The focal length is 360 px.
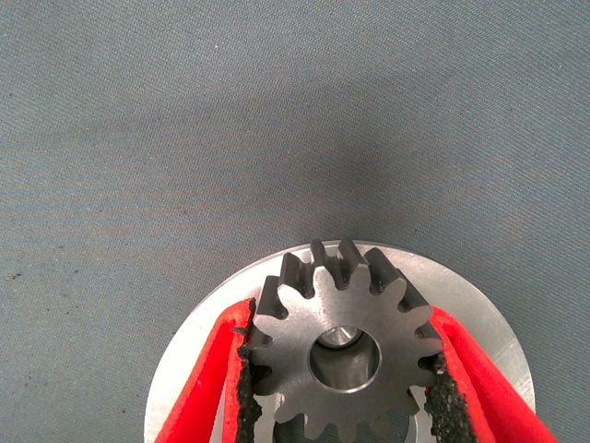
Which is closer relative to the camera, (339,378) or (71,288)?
(339,378)

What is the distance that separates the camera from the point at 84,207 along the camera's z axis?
0.12 meters

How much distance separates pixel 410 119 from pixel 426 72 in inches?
0.64

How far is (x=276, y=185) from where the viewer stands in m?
0.12

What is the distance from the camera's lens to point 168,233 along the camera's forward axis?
12.3cm

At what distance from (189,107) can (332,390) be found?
0.09 meters

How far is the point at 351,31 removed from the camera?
0.12 metres

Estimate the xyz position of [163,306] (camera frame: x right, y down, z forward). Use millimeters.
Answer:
(-48, 28, 126)

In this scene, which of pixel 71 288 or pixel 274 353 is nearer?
pixel 274 353

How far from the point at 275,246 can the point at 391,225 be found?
41mm

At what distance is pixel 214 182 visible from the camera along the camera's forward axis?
0.12m

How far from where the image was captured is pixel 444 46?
4.69 inches

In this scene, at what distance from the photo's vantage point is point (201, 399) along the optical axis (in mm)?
66

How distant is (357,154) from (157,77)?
2.74 inches

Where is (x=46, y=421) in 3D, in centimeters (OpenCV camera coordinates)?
(-9.3, 7.1, 13.1)

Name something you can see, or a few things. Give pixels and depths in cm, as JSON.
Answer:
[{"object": "smaller gear", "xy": [343, 355], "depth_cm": 8.3}, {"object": "round steel plate", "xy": [461, 304], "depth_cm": 12.9}]

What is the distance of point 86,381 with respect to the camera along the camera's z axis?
129 mm
